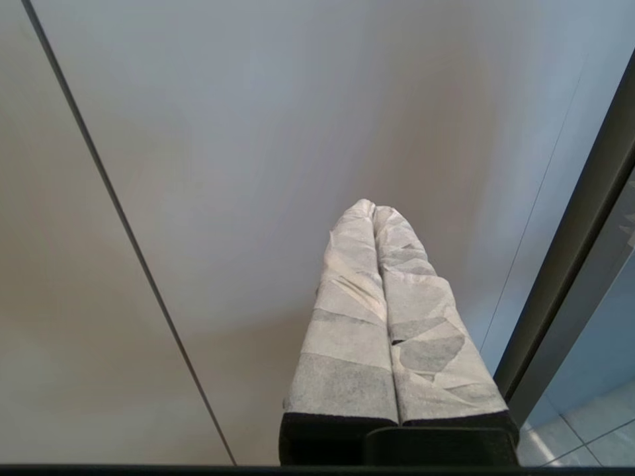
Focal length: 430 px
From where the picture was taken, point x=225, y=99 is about 302 mm away.
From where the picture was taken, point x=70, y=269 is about 340 mm away.
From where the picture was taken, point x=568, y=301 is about 662 mm away.
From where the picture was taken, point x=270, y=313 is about 463 mm away.
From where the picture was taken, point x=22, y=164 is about 280 mm away.
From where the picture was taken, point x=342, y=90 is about 332 mm away.
